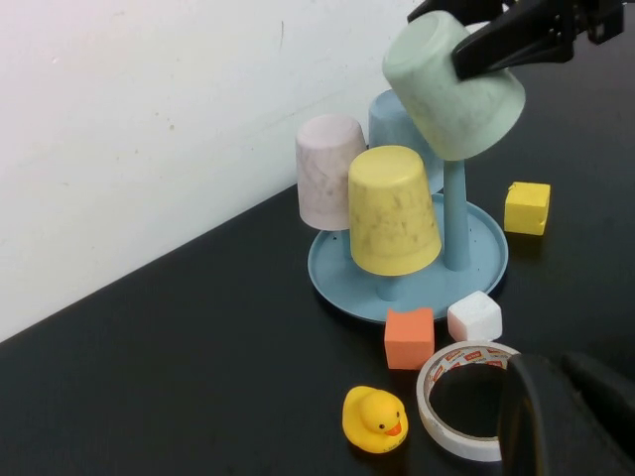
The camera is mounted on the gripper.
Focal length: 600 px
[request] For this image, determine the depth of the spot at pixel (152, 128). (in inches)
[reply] about 23.2 inches
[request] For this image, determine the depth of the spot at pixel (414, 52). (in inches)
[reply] about 16.4 inches
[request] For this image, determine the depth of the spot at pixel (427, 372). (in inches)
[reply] about 18.1 inches
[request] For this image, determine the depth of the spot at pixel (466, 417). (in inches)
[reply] about 17.4 inches
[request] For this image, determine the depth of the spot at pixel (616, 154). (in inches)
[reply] about 26.8 inches
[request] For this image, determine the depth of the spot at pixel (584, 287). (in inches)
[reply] about 20.9 inches
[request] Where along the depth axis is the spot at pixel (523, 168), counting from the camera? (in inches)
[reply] about 27.0 inches
